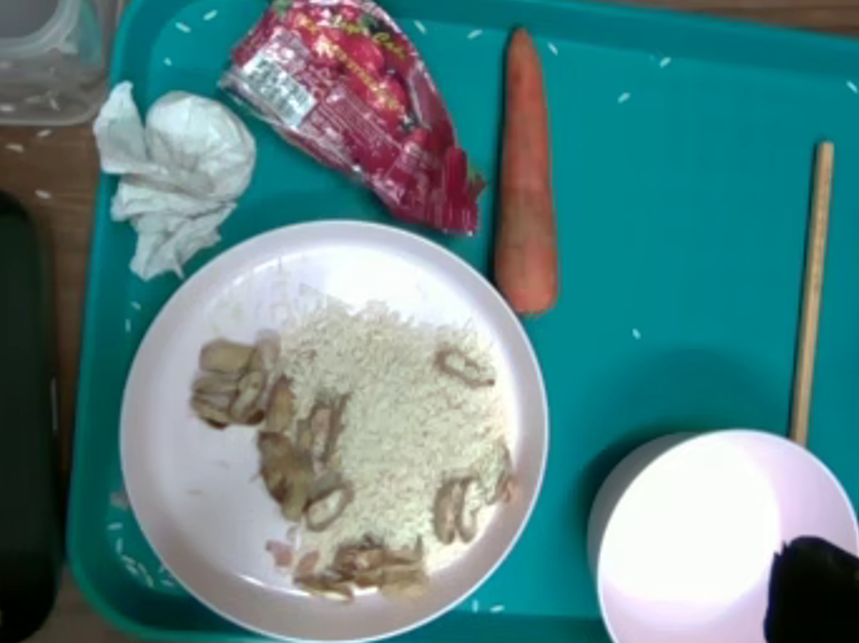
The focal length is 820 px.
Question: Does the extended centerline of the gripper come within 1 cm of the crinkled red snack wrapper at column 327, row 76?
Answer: No.

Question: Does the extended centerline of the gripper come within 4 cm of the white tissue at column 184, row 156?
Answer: No.

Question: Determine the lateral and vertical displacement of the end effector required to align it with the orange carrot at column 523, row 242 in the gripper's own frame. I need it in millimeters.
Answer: right: 61, down: 69

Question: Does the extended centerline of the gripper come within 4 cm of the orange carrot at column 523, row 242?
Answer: No.

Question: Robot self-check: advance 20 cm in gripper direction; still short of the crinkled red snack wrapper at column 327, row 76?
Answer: Yes.

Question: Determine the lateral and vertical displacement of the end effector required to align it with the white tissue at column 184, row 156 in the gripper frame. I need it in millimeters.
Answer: left: 81, down: 28

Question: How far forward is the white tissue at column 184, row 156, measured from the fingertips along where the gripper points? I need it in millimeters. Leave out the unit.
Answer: 250

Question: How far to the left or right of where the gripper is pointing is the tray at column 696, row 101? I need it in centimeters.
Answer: right: 15.0

